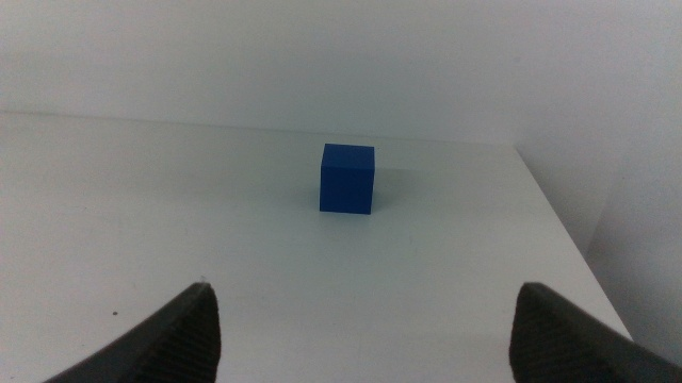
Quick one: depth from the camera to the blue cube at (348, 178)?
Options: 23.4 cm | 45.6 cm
45.6 cm
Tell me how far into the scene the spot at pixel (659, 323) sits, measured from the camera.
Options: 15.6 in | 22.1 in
22.1 in
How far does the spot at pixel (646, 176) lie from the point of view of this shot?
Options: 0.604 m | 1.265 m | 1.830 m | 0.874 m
0.604 m
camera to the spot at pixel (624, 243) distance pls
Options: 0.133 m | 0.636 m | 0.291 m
0.636 m
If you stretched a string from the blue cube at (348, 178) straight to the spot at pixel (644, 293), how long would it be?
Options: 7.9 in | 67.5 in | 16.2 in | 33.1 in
16.2 in
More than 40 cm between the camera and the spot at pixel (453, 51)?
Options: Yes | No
Yes
